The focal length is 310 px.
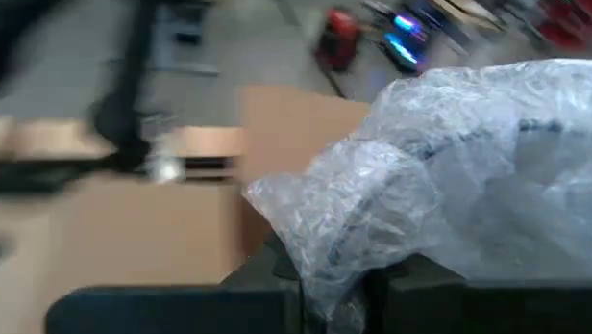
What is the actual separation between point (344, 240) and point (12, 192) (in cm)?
63.7

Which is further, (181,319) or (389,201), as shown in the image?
(389,201)

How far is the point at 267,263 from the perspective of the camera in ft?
0.21

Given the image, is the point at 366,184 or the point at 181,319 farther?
the point at 366,184

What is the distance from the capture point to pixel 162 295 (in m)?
0.03

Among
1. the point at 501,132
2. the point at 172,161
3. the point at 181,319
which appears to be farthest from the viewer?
the point at 172,161

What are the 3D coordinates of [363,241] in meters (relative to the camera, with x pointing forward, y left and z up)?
(0.068, -0.015, -0.016)

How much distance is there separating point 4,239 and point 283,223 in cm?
58.0

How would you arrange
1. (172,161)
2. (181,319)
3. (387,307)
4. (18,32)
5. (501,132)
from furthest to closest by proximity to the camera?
1. (172,161)
2. (18,32)
3. (501,132)
4. (387,307)
5. (181,319)

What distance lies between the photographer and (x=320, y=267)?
0.06 metres

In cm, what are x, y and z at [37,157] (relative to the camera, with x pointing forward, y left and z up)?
(54.7, 46.1, 1.7)

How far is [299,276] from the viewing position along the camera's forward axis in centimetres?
6.0

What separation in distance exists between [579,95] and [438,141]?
0.05m

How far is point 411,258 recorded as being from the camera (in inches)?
2.69

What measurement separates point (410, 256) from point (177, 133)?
69.8cm

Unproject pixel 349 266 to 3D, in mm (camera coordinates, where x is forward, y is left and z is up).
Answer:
(65, -11, -21)

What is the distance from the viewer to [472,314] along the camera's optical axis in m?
0.04

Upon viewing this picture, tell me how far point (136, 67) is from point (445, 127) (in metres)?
0.48

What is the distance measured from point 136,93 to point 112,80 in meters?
0.04

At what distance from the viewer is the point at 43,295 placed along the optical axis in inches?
16.61

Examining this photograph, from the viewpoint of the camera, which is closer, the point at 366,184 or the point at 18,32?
the point at 366,184

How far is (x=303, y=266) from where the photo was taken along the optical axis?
0.06 meters

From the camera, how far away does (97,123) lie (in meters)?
0.45
